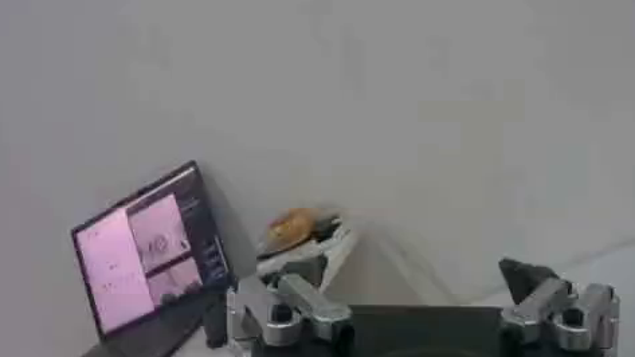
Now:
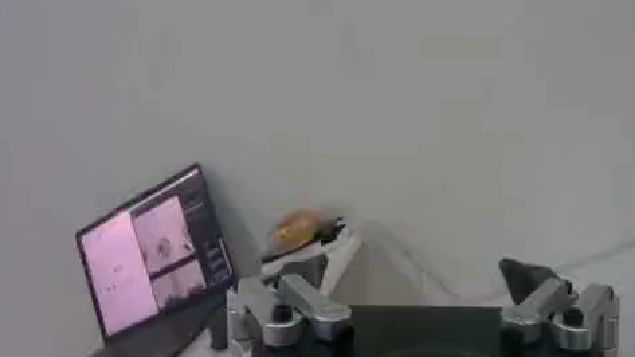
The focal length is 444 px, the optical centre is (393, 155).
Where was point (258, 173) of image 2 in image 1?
[254, 172]
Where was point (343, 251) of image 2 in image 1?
[338, 249]
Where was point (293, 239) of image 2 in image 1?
[289, 237]
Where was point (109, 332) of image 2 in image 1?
[105, 329]
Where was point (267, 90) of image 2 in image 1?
[264, 89]
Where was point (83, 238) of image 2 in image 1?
[79, 235]
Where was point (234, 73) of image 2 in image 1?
[230, 71]
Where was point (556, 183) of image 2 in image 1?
[551, 182]
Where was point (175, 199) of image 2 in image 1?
[171, 197]
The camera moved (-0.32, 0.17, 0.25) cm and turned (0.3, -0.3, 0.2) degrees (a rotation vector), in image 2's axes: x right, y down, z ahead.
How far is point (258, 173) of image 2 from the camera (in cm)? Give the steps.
Match in image 1: (254, 172)
Lens distortion: small
With the camera's turn undone = (254, 172) rotated by (-0.3, 0.3, -0.2) degrees = (257, 175)
Disparity in y = 175 − 173 = 2 px, too small to triangulate
Depth by eye ≈ 82.8 cm
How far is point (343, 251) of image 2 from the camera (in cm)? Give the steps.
Match in image 1: (338, 249)
Lens distortion: small
With the camera's turn undone = (338, 249) rotated by (-0.3, 0.3, -0.2) degrees = (341, 252)
Disparity in x = 341 − 343 = -2 px, too small to triangulate
Depth by eye ≈ 70.4 cm
